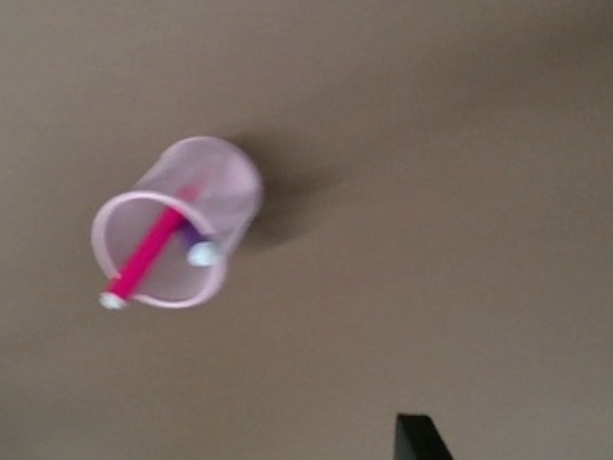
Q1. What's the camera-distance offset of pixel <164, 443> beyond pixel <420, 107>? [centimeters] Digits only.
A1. 25.0

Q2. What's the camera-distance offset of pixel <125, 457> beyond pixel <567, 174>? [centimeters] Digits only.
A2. 27.8

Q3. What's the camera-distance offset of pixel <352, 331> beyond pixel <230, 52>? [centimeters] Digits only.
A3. 10.3

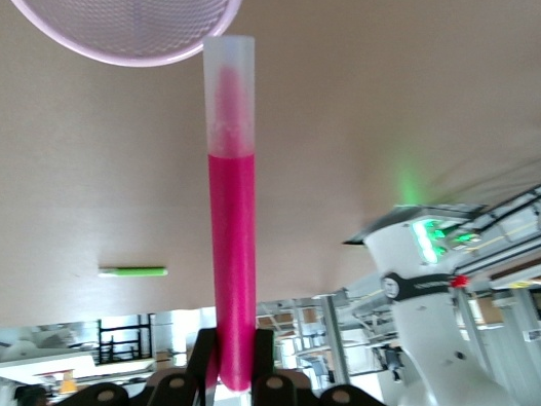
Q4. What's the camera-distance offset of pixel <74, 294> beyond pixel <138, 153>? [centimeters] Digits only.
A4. 46.2

